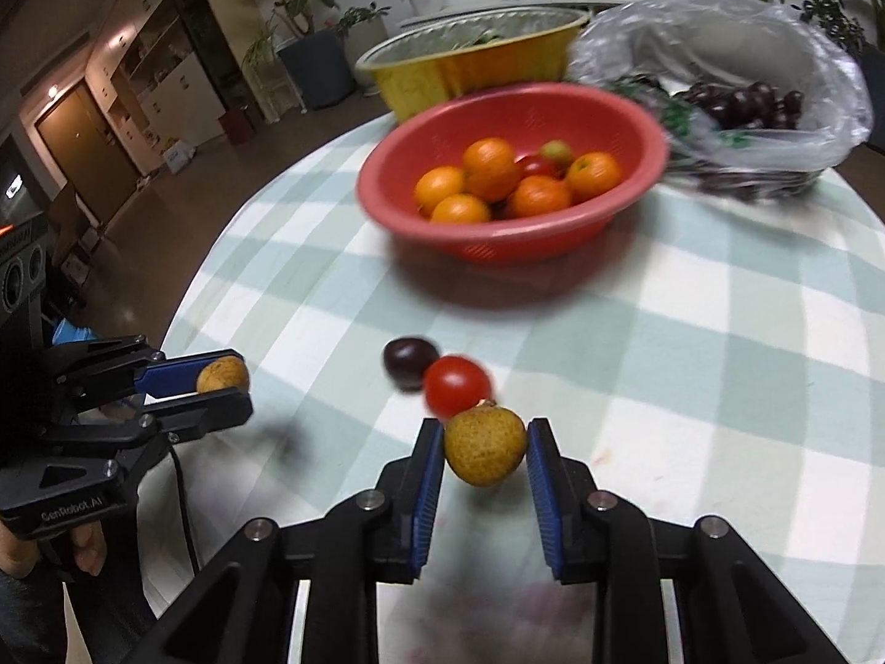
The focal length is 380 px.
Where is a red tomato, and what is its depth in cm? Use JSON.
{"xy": [456, 383], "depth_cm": 16.0}
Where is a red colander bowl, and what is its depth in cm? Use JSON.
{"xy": [590, 119], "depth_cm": 24.2}
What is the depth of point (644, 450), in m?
0.151
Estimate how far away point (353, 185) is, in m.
0.331
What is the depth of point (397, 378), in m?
0.183
